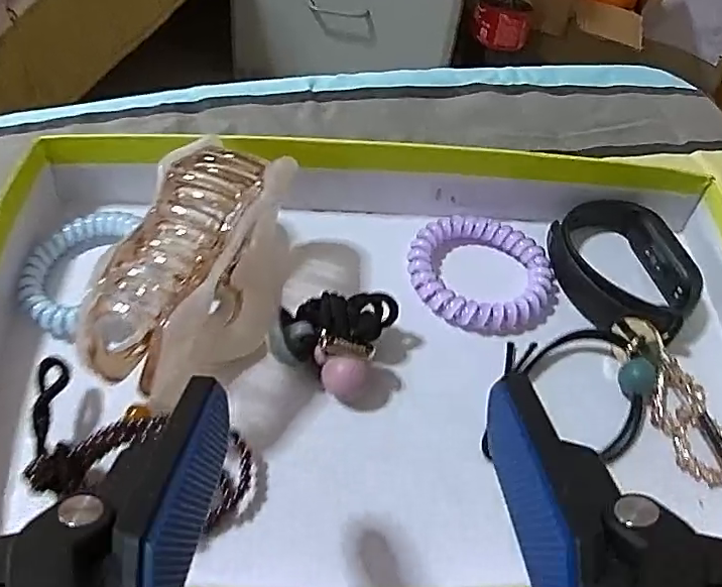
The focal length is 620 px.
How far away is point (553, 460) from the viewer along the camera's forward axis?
0.306 feet

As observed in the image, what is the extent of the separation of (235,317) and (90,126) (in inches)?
5.27

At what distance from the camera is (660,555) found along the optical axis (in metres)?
0.070

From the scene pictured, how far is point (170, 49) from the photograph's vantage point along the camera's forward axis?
1105mm

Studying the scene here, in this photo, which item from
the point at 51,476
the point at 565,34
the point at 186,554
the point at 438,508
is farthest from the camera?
the point at 565,34

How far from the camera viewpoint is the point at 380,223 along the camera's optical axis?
0.782 ft

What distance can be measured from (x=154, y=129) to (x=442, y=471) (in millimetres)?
188

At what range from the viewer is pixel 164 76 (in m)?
1.069

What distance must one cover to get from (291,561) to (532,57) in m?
1.139

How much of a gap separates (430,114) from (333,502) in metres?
0.189

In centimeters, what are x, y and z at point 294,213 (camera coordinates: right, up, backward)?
(-2.6, 3.1, -23.7)

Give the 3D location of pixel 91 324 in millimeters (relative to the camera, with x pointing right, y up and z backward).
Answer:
(-70, -9, -151)

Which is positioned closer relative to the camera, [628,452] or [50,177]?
[628,452]

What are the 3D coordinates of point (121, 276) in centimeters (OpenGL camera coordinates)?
(-6.3, 0.4, -15.6)

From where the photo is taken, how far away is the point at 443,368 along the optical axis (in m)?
0.203

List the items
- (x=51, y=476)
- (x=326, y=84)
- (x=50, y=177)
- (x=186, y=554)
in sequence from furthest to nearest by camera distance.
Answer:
(x=326, y=84) > (x=50, y=177) > (x=51, y=476) > (x=186, y=554)

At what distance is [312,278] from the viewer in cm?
21.9

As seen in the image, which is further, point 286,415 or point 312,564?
point 286,415

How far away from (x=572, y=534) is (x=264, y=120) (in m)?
0.234

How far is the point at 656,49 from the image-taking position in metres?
1.250

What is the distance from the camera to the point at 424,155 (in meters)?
0.223

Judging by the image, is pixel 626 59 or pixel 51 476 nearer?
pixel 51 476

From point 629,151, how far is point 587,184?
7.3 cm
